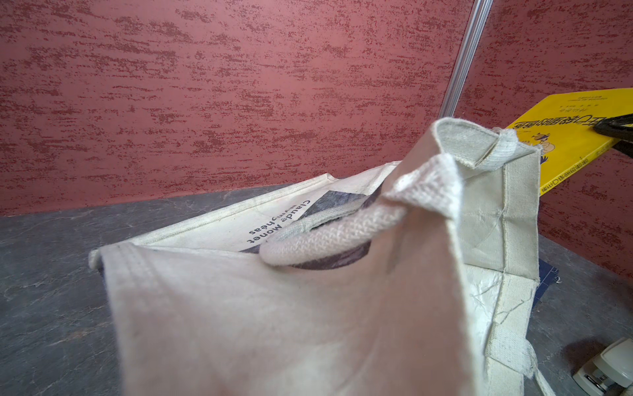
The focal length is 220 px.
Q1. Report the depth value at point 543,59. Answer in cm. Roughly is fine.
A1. 56 centimeters.

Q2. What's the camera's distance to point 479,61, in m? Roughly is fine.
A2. 0.69 meters.

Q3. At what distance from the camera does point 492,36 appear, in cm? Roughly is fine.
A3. 65 centimeters.

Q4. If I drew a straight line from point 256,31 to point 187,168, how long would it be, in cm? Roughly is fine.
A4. 33 centimeters.

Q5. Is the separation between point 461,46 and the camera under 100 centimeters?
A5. Yes.

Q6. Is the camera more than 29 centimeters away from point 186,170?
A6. Yes.

